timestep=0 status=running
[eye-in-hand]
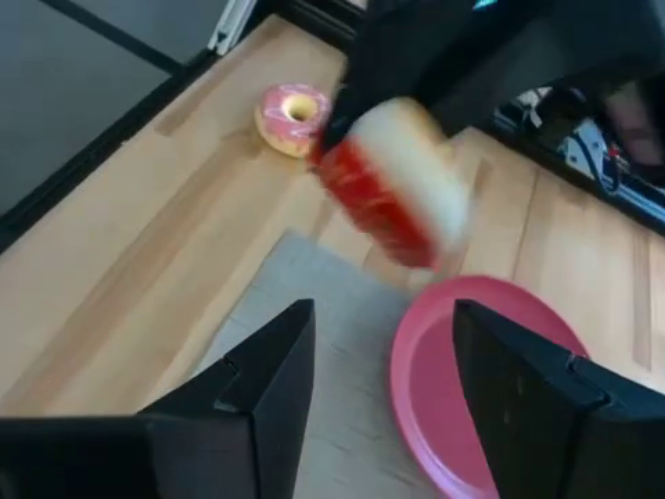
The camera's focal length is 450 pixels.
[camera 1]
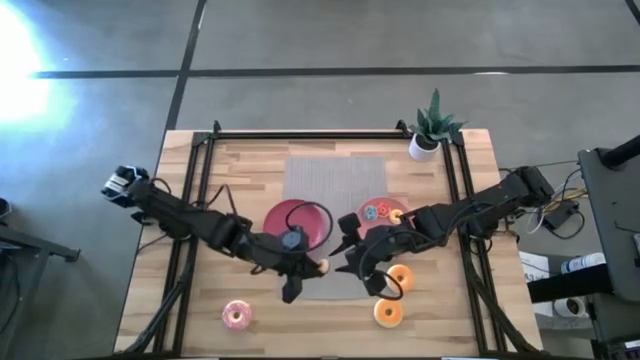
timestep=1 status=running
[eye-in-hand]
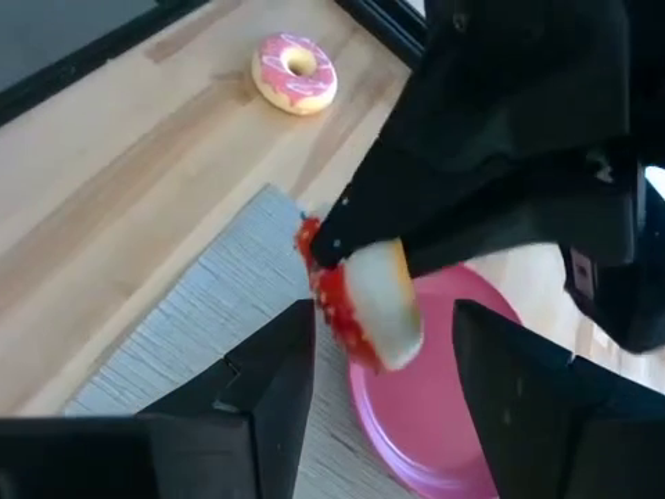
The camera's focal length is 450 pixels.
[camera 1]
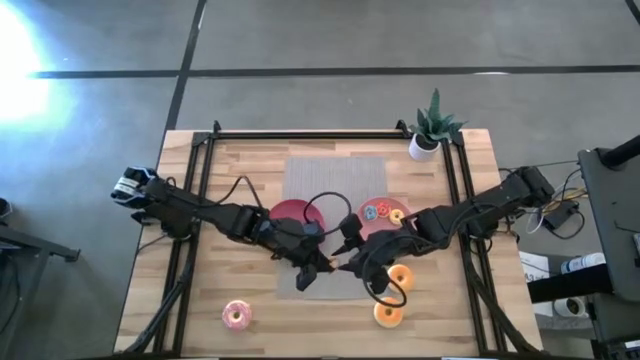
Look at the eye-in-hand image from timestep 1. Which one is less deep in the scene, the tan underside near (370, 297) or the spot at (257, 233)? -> tan underside near (370, 297)
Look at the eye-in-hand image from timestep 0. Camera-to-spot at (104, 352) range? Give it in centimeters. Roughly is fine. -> 31
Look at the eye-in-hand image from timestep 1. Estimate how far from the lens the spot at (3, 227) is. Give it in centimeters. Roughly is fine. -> 29
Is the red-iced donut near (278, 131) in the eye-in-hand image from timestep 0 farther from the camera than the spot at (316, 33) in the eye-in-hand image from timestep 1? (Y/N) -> N
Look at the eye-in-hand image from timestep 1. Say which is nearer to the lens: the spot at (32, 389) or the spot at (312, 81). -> spot at (32, 389)
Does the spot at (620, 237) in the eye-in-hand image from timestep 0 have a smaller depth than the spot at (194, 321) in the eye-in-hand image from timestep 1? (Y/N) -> N
